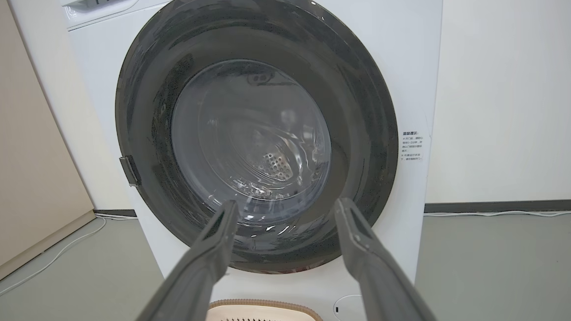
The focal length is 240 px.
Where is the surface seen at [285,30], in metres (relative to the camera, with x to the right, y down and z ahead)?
(0.000, -0.166, 0.311)

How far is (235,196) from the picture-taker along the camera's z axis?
48.1cm

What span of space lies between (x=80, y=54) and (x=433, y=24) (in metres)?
0.545

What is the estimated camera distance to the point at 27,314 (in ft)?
2.204

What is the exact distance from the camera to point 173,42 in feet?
1.177

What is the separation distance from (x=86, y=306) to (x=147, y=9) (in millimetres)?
836

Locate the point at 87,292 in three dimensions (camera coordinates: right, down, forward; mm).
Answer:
(-632, 420, 735)

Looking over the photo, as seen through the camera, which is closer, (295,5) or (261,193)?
(295,5)

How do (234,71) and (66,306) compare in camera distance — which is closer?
(234,71)

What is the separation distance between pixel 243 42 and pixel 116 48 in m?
0.219

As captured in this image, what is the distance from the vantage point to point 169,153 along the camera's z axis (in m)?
0.466

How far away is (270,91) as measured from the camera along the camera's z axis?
40.3cm

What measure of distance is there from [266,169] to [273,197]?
2.19 inches

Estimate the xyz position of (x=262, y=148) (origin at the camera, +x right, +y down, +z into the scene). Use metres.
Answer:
(-0.043, -0.023, 0.454)

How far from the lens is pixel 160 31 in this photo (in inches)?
13.75

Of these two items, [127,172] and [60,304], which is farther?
[60,304]

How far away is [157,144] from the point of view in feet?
1.486

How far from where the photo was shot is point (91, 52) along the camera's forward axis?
39.6 cm

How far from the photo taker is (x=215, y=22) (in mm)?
330

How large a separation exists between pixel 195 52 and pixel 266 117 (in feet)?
0.495

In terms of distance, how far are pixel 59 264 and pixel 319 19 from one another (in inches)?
47.23

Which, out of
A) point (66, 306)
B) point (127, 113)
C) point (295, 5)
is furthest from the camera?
point (66, 306)

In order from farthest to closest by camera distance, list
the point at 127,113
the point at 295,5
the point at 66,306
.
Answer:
the point at 66,306
the point at 127,113
the point at 295,5
